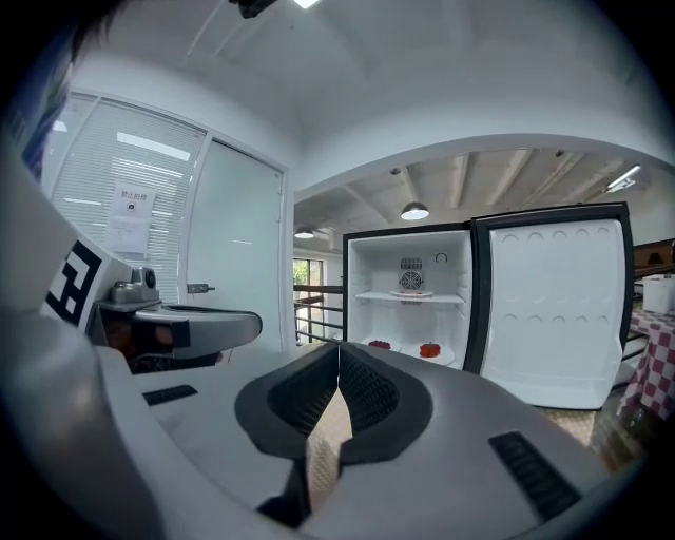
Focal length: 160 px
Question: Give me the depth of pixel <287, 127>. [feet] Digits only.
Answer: 5.7

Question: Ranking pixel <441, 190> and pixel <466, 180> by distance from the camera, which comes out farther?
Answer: pixel <441, 190>

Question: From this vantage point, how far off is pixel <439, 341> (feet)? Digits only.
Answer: 1.8

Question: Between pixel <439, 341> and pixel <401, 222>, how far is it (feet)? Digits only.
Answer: 16.9

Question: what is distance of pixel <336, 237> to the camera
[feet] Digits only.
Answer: 16.8

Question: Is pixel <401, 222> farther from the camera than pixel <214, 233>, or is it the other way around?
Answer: pixel <401, 222>

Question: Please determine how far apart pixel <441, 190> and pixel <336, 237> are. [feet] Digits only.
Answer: 11.0

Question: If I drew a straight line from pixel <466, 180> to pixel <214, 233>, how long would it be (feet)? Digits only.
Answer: 15.6

